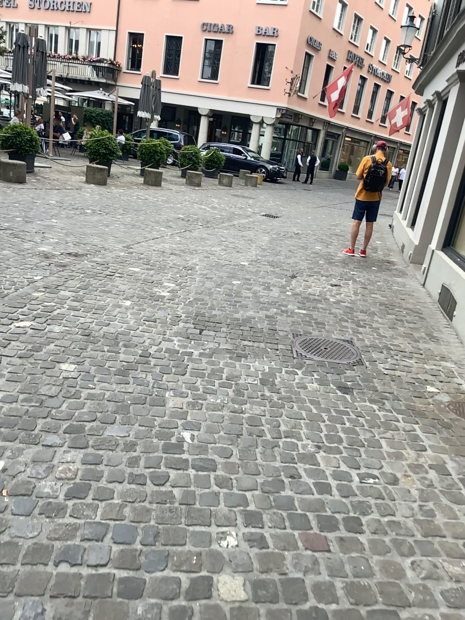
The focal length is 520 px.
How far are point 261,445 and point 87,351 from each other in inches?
53.8

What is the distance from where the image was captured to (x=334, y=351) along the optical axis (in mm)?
3840

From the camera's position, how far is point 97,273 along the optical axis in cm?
494

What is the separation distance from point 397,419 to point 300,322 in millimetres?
1593

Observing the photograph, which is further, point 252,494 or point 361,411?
point 361,411

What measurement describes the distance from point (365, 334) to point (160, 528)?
2.90m

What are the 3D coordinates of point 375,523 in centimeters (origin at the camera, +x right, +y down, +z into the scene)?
(56, 86, 201)

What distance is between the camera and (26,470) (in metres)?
2.07

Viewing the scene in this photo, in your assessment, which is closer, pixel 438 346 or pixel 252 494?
pixel 252 494

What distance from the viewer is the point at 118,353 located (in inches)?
129

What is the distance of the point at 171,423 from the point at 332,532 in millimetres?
945

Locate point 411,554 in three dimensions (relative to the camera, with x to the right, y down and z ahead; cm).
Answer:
(65, 91, 187)

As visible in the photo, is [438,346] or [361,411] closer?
[361,411]

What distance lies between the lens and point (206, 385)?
9.88 feet

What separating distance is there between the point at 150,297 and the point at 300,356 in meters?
1.49

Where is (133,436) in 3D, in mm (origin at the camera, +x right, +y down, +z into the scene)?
(-456, 615, 2389)

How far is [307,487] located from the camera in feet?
7.18

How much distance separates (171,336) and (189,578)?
2.16m

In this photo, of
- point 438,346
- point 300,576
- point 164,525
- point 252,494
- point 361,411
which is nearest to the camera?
point 300,576

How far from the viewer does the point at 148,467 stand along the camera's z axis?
2.17 m

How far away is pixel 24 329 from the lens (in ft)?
11.3

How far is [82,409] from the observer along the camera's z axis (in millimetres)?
2562

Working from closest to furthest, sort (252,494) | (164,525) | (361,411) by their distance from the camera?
(164,525) → (252,494) → (361,411)
